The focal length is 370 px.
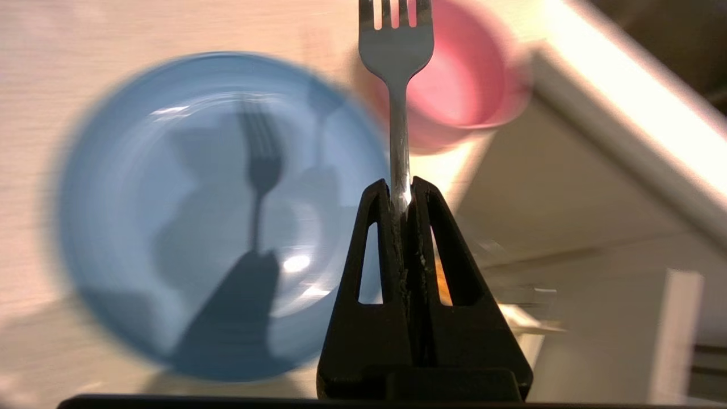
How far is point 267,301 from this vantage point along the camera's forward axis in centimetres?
22.2

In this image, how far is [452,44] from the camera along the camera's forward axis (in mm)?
317

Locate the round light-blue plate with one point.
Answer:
[142,227]

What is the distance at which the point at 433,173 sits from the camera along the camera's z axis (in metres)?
0.294

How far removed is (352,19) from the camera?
318 millimetres

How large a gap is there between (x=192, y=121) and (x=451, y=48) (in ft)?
0.724

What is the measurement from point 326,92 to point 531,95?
0.289 metres

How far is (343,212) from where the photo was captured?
0.824 ft

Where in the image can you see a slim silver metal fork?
[397,69]

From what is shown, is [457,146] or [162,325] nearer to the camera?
[162,325]

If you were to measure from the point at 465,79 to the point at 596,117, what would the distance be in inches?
8.01

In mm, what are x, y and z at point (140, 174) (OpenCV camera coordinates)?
(-132, -20, 217)

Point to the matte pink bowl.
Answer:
(471,85)

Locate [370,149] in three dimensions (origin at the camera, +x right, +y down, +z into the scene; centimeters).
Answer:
(0.5, -4.1, 25.5)

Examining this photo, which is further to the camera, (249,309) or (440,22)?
(440,22)

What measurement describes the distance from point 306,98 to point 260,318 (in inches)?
5.79

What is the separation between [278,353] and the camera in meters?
0.211

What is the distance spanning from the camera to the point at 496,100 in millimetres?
290

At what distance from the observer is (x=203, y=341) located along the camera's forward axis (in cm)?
20.7
